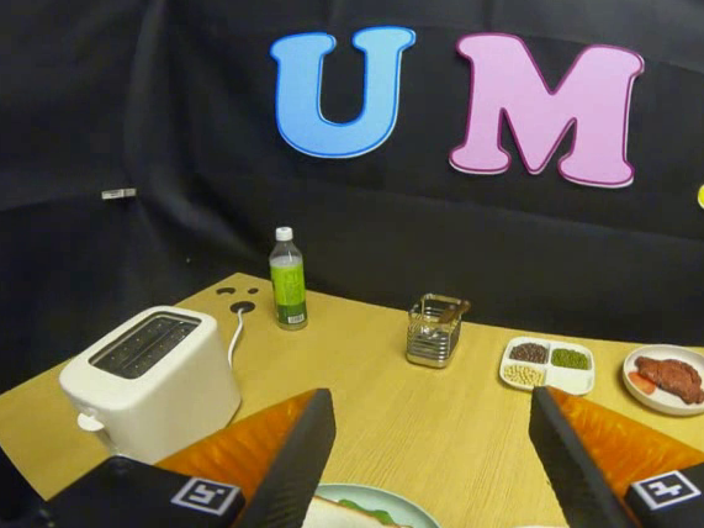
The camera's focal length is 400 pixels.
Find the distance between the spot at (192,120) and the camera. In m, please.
0.972 meters.

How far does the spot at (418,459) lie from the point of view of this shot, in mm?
427 millimeters.

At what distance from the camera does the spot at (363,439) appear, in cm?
46.7 centimeters.

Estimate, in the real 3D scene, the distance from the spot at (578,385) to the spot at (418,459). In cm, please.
26.6 centimeters.

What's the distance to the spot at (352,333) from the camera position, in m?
0.738 meters.

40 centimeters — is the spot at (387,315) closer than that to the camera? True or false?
False.

